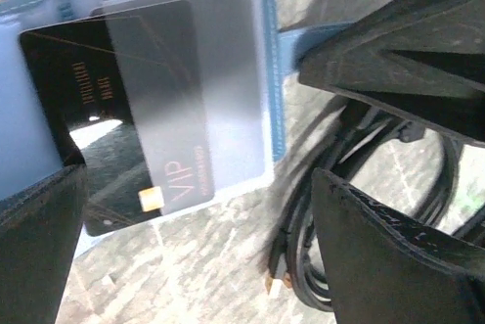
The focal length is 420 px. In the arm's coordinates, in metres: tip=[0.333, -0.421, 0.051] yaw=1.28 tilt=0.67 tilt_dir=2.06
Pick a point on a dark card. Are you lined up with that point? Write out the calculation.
Dark card: at (113, 62)
Where the gripper would land if lowered straight down: (175, 152)
Gap right in the picture: about -0.021 m
Gap up in the picture: about 0.040 m
Picture right, in the arm's axes = (cos(yaw), sin(yaw)) = (cos(1.28), sin(1.28)) = (0.287, 0.958)
Picture up, in the arm's axes = (-sin(yaw), cos(yaw)) = (-0.958, 0.287)
Move = gap right * picture right + gap up * picture up = -0.021 * (0.287, 0.958) + 0.040 * (-0.958, 0.287) = (-0.044, -0.009) m
New position = tip + move = (0.333, -0.421) + (-0.044, -0.009) = (0.289, -0.430) m
Distance to move = sqrt((-0.044)^2 + (-0.009)^2) = 0.045 m
Lined up (within 0.02 m)? 0.045 >= 0.02, so no
